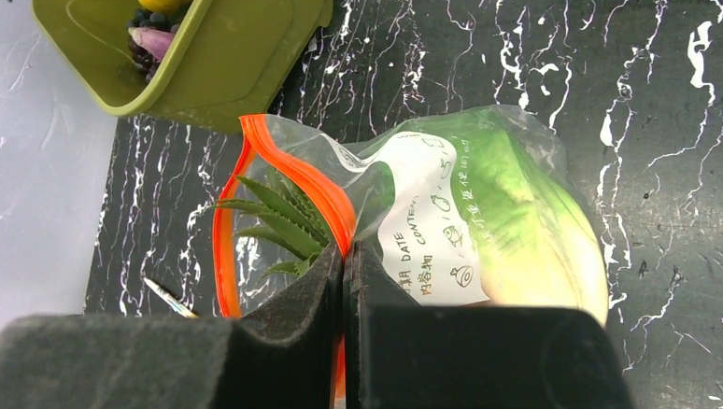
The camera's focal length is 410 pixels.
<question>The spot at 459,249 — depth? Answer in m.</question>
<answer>0.17 meters</answer>
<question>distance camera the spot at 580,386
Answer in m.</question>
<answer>0.03 meters</answer>
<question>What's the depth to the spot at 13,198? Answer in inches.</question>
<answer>25 inches</answer>
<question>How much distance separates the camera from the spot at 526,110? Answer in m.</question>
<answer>0.37 meters</answer>
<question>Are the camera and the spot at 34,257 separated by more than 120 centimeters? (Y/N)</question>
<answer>N</answer>
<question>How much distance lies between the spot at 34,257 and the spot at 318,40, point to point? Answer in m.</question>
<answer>0.59 meters</answer>
